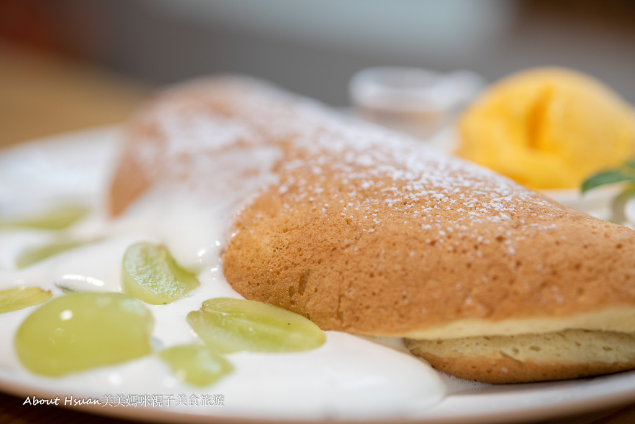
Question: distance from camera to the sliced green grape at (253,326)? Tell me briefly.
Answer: The sliced green grape at (253,326) sits 15.4 cm from the camera.

